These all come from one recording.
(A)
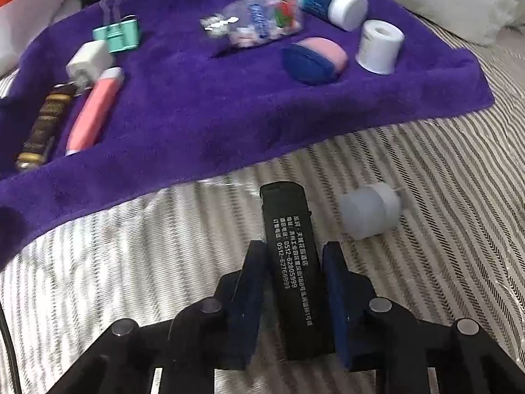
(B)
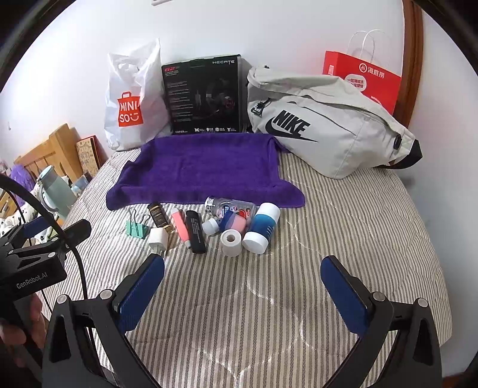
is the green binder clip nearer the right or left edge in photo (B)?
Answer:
left
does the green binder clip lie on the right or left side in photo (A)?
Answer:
left
